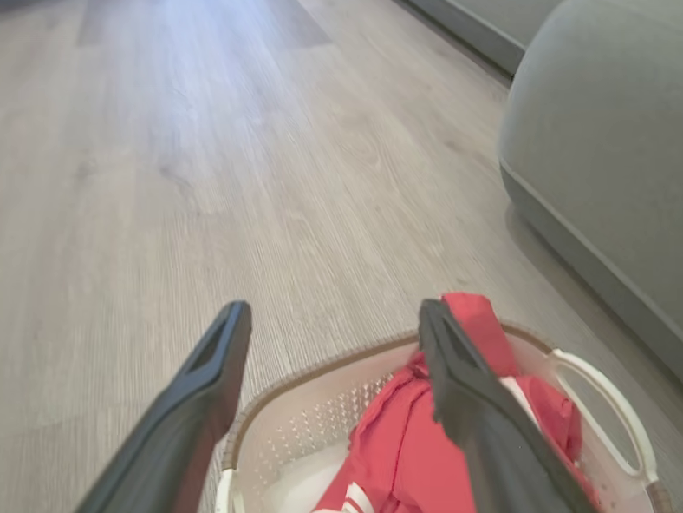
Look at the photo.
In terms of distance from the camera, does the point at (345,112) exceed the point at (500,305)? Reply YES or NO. YES
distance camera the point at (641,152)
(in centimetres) That's 39.4 centimetres.
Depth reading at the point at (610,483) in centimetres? 31.7 centimetres or so.
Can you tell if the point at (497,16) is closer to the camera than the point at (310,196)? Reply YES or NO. NO
